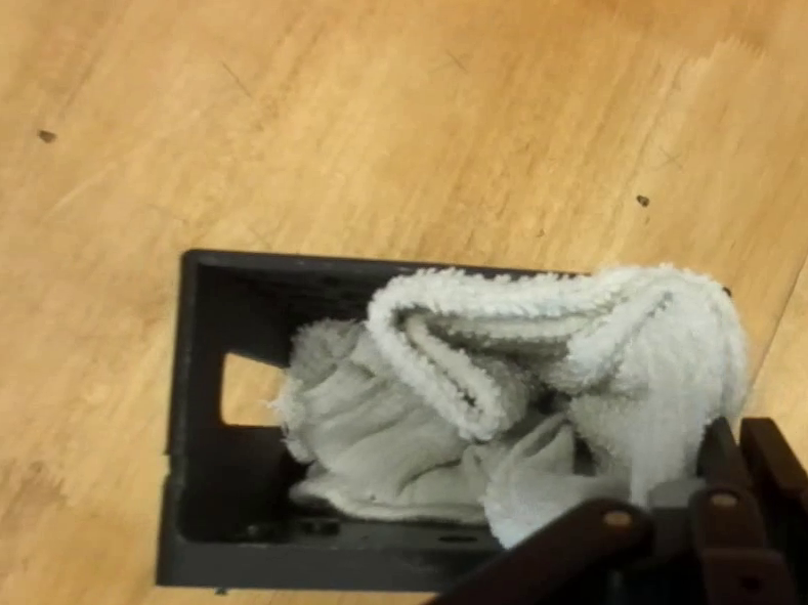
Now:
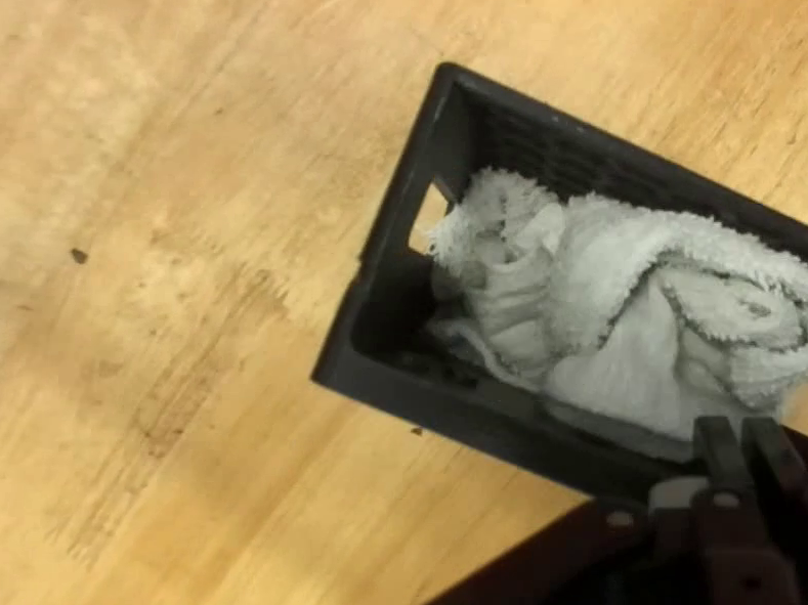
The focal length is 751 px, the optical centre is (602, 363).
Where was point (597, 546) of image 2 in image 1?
on the gripper
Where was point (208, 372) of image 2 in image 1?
out of view
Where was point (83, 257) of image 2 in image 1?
out of view
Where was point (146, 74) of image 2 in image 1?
out of view
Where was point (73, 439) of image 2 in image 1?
out of view
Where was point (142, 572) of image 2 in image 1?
out of view
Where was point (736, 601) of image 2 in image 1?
on the gripper
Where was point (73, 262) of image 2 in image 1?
out of view
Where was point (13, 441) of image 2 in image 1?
out of view
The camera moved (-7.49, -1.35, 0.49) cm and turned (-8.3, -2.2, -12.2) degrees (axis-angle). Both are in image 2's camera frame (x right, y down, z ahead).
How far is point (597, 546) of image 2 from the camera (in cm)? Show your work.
Match in image 1: it moves with the camera, so can't triangulate
Depth ≈ 11.3 cm
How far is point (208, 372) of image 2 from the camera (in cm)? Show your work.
Match in image 1: out of view, so can't triangulate
Depth ≈ 29.6 cm
